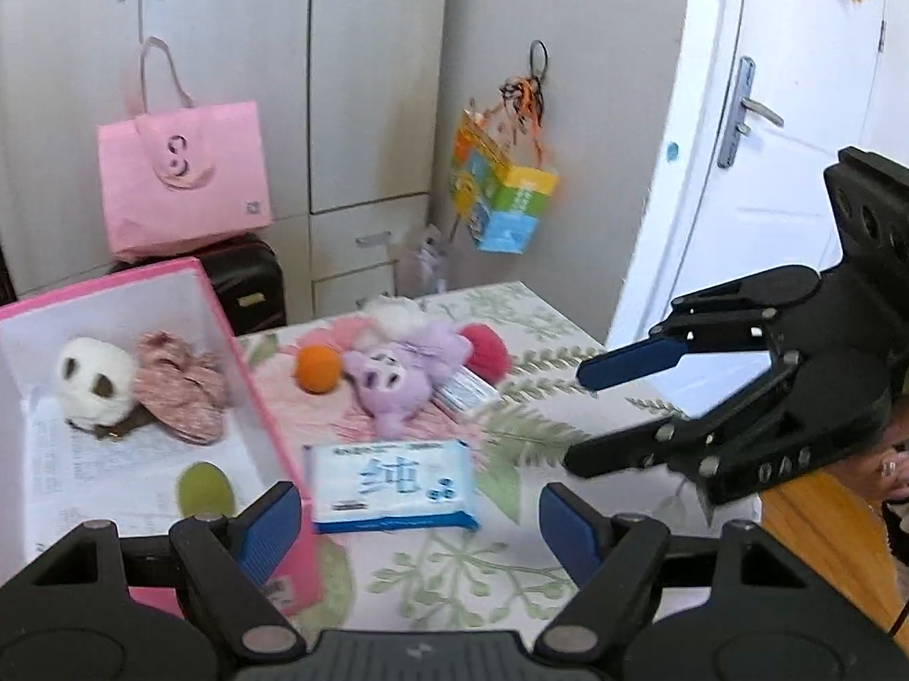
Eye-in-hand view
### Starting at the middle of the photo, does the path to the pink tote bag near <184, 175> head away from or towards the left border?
Towards

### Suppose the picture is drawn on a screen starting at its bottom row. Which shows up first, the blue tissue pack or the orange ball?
The blue tissue pack

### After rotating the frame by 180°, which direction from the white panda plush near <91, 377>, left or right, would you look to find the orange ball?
Left

